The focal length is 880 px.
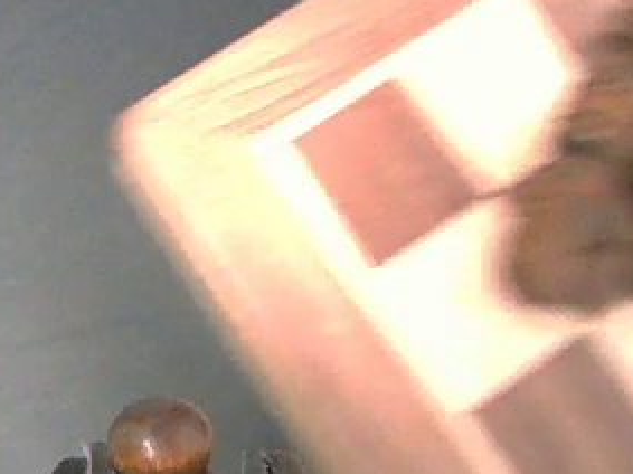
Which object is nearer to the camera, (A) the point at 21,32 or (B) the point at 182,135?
(B) the point at 182,135

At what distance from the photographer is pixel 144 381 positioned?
182mm

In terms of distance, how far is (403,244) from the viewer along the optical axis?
6.87 inches

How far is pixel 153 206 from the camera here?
18.8cm

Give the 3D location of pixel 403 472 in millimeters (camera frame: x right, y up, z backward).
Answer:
(15, -43, -167)

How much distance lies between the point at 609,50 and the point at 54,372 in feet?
0.433

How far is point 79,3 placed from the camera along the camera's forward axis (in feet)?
0.637

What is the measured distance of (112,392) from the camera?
0.180 metres

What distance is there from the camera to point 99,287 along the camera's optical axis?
18.3 centimetres

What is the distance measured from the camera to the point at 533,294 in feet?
0.549

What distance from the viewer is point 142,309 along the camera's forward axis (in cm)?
18.4

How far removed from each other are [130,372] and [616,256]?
9.6cm

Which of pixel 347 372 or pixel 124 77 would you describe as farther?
pixel 124 77

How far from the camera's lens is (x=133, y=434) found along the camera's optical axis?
0.086 meters

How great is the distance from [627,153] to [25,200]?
0.392 ft

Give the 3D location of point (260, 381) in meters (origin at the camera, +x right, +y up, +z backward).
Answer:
(-0.012, -0.030, -0.187)

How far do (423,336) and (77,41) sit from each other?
99 millimetres

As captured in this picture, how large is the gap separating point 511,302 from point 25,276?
9.8 centimetres

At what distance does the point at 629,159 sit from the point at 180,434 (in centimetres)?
11.5

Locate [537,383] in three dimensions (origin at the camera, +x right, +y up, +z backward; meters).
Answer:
(0.040, -0.027, -0.175)

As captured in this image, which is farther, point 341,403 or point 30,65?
point 30,65
